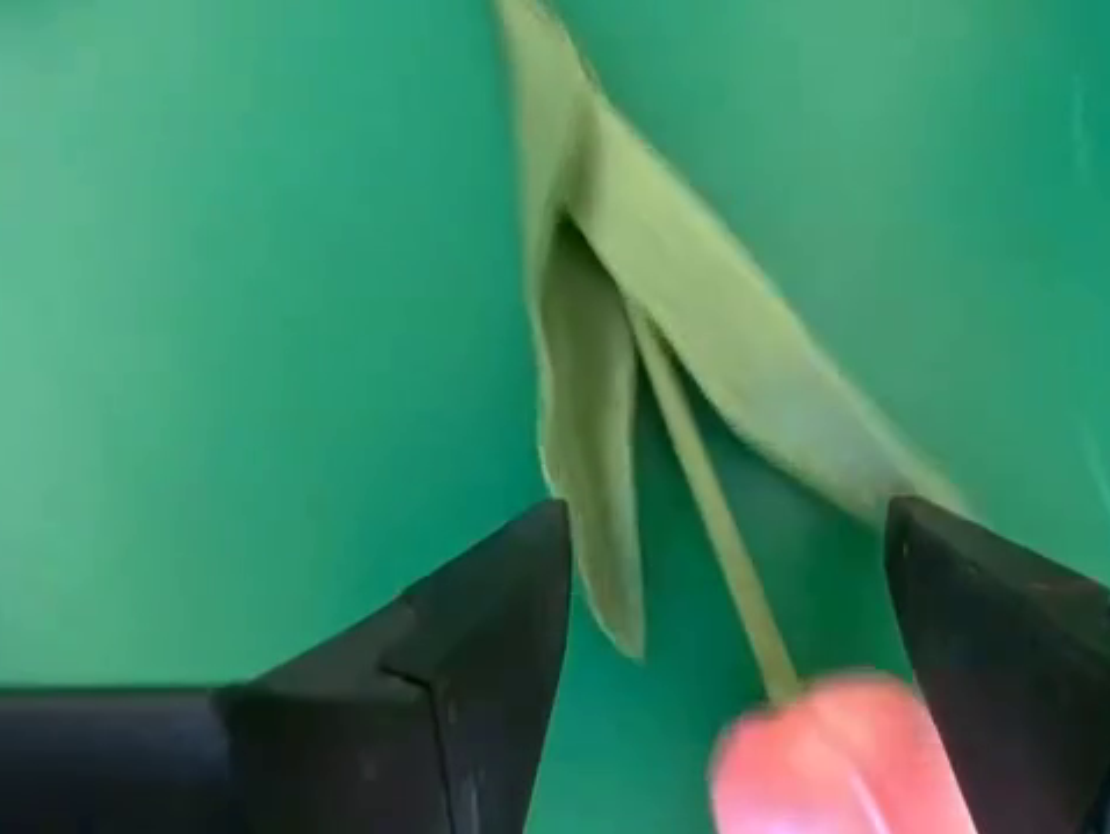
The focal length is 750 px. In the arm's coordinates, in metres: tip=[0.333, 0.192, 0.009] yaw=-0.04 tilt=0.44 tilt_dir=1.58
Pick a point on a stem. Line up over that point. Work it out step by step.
Stem: pixel (718, 530)
Where the gripper would land: (717, 537)
Gap right in the picture ≈ 0.000 m
Gap up in the picture ≈ 0.001 m
Picture right, in the arm's axes = (cos(yaw), sin(yaw)) = (cos(-0.04), sin(-0.04)) = (0.999, -0.040)
Picture up, in the arm's axes = (-sin(yaw), cos(yaw)) = (0.040, 0.999)
Move = gap right * picture right + gap up * picture up = 0.000 * (0.999, -0.040) + 0.001 * (0.040, 0.999) = (0.000, 0.001) m
Goal = tip + move = (0.333, 0.192) + (0.000, 0.001) = (0.333, 0.193) m
Length of the move = sqrt(0.000^2 + 0.001^2) = 0.001 m
Lined up before the move (within 0.02 m)? 0.001 < 0.02, so yes
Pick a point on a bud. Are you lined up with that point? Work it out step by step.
Bud: pixel (841, 756)
Where the gripper would land: (717, 537)
Gap right in the picture ≈ 0.016 m
Gap up in the picture ≈ -0.030 m
Picture right, in the arm's axes = (cos(yaw), sin(yaw)) = (cos(-0.04), sin(-0.04)) = (0.999, -0.040)
Picture up, in the arm's axes = (-sin(yaw), cos(yaw)) = (0.040, 0.999)
Move = gap right * picture right + gap up * picture up = 0.016 * (0.999, -0.040) + (-0.030) * (0.040, 0.999) = (0.015, -0.031) m
Goal = tip + move = (0.333, 0.192) + (0.015, -0.031) = (0.348, 0.161) m
Length of the move = sqrt(0.015^2 + (-0.031)^2) = 0.034 m
Lined up (within 0.02 m)? 0.034 >= 0.02, so no
